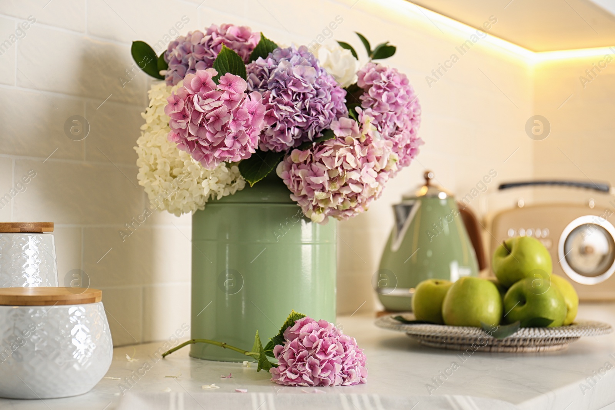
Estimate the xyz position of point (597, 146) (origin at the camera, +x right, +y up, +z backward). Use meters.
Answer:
(0.87, 0.17, -1.88)

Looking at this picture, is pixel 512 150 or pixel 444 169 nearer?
pixel 444 169

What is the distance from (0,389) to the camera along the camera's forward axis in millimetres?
555

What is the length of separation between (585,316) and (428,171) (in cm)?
44

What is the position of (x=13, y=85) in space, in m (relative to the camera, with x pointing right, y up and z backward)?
(-0.37, 0.15, -0.79)

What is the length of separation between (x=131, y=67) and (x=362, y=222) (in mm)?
632

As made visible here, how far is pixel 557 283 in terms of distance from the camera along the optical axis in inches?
36.6

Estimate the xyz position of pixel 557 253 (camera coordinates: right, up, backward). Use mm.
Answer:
(618, -120, -1549)

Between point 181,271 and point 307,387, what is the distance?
44 centimetres

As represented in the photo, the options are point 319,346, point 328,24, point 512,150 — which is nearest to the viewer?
point 319,346

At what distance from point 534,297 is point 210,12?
2.22ft

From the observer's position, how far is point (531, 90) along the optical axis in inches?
78.3

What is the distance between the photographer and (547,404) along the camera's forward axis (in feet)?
2.08

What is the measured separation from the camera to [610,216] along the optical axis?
5.23 feet

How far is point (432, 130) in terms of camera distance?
60.6 inches

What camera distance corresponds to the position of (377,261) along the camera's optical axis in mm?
1429

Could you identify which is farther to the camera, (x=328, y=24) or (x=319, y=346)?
(x=328, y=24)

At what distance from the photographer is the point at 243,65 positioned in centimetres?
70

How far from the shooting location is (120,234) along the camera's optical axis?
91cm

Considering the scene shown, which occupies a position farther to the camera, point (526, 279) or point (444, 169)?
point (444, 169)

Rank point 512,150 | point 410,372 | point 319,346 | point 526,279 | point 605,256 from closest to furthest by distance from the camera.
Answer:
point 319,346 < point 410,372 < point 526,279 < point 605,256 < point 512,150

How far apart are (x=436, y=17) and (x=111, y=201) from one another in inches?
39.5

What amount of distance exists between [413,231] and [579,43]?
935 mm
